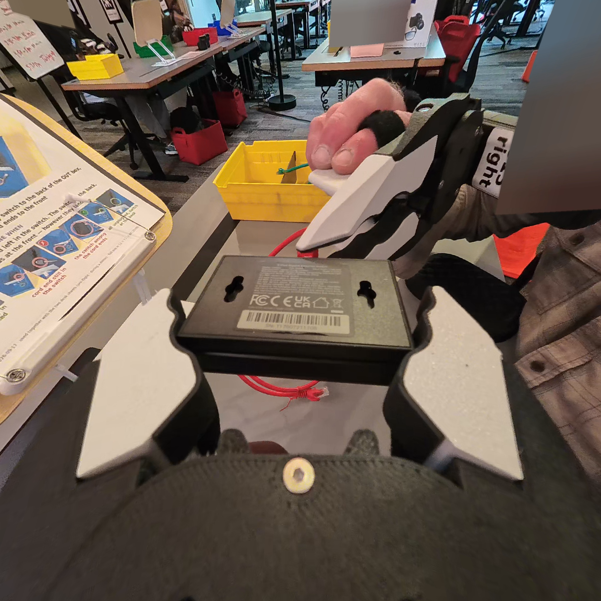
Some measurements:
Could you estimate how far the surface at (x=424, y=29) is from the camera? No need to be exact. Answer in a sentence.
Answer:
The camera's distance to the surface at (x=424, y=29) comes out to 55 inches.
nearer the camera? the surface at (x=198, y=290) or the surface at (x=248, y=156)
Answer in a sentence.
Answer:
Depth-wise, of the surface at (x=198, y=290) and the surface at (x=248, y=156), the nearer is the surface at (x=198, y=290).
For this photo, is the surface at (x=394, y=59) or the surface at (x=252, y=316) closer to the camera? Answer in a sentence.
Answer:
Looking at the surface at (x=394, y=59) and the surface at (x=252, y=316), the camera sits closer to the surface at (x=252, y=316).
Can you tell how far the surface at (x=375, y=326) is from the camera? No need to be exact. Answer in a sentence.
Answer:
The depth of the surface at (x=375, y=326) is 3 inches.
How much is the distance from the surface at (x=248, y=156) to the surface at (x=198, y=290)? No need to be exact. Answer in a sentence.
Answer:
In the real scene, the surface at (x=248, y=156) and the surface at (x=198, y=290) are separated by 17 inches, point to point.
